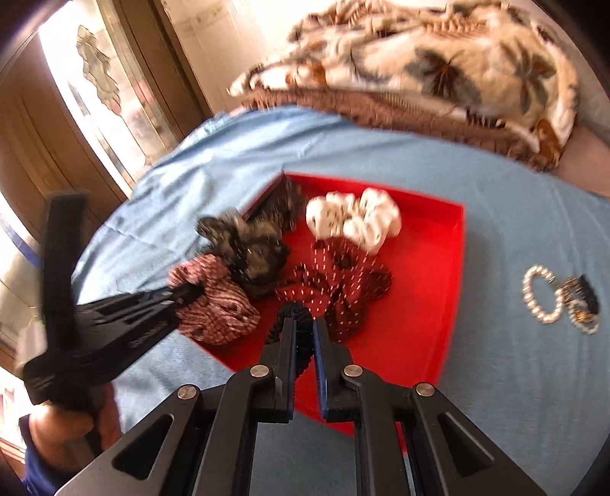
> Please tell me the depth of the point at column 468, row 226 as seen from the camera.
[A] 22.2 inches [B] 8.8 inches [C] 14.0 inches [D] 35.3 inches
B
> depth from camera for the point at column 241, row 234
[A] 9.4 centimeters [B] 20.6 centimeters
B
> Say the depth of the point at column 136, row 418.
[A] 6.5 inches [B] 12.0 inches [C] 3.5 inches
A
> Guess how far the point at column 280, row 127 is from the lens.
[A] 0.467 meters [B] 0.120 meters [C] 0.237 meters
A
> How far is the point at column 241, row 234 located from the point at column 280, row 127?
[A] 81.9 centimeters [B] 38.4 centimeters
B
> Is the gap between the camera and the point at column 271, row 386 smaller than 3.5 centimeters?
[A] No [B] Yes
A
